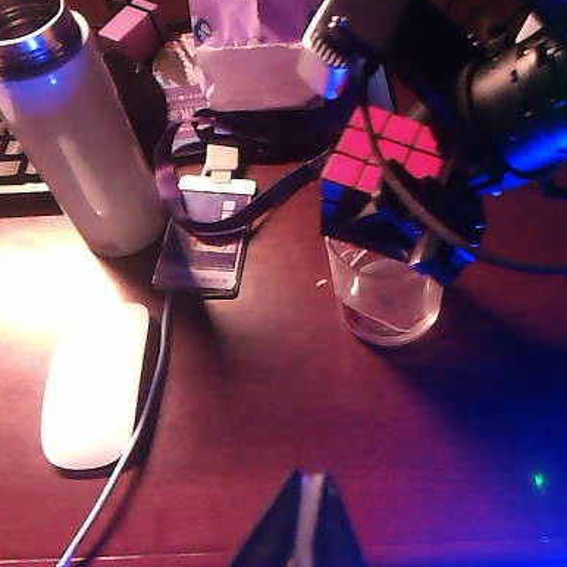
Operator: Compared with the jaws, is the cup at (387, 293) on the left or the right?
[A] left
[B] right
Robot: B
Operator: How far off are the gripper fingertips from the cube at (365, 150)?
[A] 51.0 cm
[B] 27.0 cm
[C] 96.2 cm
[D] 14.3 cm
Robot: B
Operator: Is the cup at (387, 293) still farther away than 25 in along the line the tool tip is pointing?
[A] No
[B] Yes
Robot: A
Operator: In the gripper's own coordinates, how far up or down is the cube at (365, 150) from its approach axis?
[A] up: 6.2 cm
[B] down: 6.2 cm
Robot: B
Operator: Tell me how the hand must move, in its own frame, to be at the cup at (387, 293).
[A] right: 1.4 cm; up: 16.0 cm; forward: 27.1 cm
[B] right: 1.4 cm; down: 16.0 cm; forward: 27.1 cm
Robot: B
